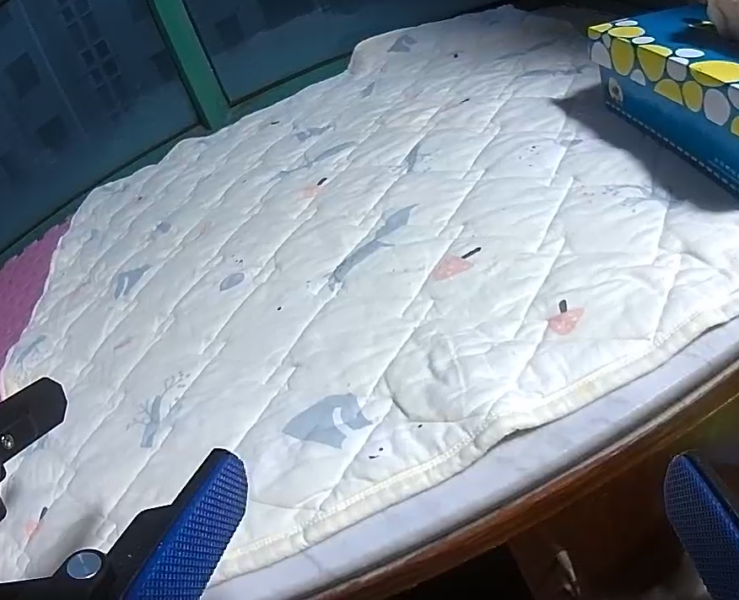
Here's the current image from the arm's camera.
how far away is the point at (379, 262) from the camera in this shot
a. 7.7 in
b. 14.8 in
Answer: b
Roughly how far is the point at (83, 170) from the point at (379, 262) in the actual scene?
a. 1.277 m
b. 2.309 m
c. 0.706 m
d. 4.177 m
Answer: c
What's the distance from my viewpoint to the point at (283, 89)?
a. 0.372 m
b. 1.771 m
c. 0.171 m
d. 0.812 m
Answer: d
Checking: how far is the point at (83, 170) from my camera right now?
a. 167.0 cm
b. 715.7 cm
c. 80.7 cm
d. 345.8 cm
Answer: c
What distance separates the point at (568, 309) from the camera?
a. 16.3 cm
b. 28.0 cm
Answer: b
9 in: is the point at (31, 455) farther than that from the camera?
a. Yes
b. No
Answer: a
